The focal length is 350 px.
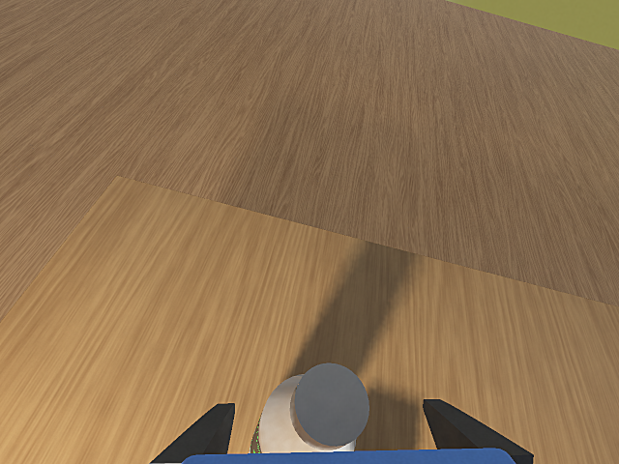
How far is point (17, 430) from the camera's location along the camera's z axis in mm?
238

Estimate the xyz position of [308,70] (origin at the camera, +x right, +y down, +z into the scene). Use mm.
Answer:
(-10, -1071, 2342)

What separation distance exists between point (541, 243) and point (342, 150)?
108.4 cm

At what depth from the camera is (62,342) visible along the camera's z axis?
27.6 centimetres

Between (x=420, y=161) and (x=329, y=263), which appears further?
(x=420, y=161)

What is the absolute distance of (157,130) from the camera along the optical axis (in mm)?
1713

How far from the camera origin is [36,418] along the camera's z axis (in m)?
0.24

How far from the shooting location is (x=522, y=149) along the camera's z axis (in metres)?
2.23

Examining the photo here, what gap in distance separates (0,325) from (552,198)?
2.34 metres

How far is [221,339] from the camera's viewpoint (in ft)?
0.98

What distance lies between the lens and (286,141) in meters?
1.85

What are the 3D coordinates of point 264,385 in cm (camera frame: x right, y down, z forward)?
(-3.6, 12.3, 28.5)

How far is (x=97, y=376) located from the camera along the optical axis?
0.875 ft

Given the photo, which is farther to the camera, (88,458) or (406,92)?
(406,92)

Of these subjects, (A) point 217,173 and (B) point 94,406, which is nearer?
(B) point 94,406

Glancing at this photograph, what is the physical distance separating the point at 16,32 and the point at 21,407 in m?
2.59

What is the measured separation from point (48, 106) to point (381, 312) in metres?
1.98
